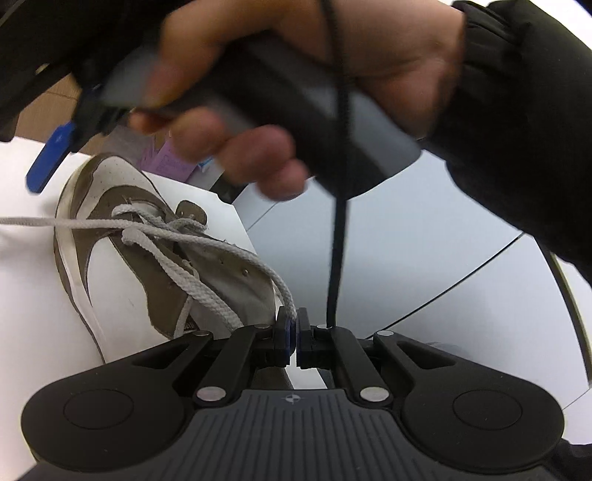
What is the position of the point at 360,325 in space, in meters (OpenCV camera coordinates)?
(0.132, 0.152, 0.512)

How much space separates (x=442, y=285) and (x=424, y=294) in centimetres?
3.7

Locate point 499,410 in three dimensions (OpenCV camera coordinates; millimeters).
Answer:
(48, 38, 42)

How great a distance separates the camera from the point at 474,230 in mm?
402

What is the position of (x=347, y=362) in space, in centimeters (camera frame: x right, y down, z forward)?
(1.6, 3.4, 7.5)

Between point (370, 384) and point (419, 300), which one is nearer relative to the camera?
point (370, 384)

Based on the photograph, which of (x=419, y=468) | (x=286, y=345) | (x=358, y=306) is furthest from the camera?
(x=358, y=306)

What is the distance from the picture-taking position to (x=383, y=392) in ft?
0.193

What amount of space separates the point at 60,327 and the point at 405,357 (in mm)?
191

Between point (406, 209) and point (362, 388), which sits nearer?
point (362, 388)

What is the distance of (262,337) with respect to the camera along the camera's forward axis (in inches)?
4.02

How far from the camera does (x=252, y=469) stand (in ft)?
0.120

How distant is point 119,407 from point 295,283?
56.1cm

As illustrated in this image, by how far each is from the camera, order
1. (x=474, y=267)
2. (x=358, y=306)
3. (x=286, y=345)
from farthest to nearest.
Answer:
(x=358, y=306), (x=474, y=267), (x=286, y=345)

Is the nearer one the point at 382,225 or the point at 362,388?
the point at 362,388

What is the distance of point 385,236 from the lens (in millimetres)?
496

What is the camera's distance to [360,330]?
511 millimetres

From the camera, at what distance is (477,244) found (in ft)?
1.304

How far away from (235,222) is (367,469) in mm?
354

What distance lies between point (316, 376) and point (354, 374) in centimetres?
25.0

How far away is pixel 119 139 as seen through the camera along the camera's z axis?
0.865 meters

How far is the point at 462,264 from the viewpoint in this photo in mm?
411

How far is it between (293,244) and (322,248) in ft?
0.233
